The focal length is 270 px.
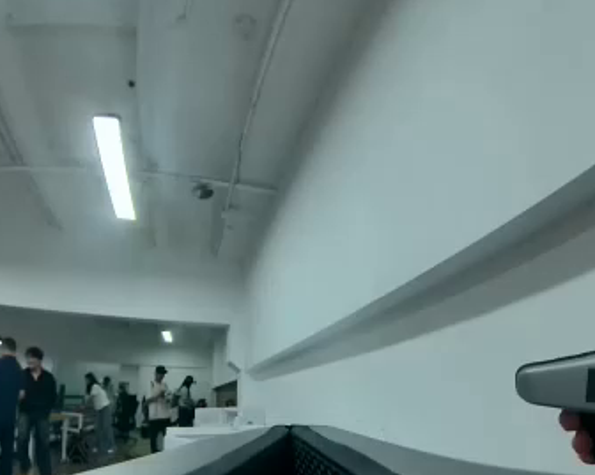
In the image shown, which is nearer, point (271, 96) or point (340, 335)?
point (340, 335)

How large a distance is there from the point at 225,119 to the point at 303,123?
0.63 m

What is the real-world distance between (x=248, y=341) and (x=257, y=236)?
48.89 inches

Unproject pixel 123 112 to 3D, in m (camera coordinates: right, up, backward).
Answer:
(-1.446, 1.123, -2.010)

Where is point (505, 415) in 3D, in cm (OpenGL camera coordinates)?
(61.0, -47.4, -54.3)

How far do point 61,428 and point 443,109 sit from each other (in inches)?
206.64

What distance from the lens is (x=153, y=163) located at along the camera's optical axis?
232.3 centimetres

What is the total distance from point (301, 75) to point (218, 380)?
4730mm

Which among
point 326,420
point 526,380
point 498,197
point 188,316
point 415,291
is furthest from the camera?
point 188,316

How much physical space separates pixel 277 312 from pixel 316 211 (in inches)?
36.23

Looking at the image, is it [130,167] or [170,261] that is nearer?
[130,167]

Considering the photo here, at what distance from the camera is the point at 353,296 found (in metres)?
1.17

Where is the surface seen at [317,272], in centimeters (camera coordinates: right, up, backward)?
(11.9, -19.7, -153.4)

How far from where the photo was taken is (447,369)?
2.572ft

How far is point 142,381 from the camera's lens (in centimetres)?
396.0

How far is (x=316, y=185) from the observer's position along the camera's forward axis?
1.77 metres

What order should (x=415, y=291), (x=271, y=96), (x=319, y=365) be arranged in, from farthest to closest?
1. (x=271, y=96)
2. (x=319, y=365)
3. (x=415, y=291)

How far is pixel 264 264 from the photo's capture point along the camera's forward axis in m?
2.70

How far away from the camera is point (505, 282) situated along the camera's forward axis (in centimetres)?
68.4

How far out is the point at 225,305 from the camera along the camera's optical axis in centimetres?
337.8

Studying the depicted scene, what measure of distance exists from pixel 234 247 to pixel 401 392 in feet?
9.37

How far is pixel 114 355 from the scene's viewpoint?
3.94 m

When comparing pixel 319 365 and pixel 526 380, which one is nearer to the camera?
pixel 526 380
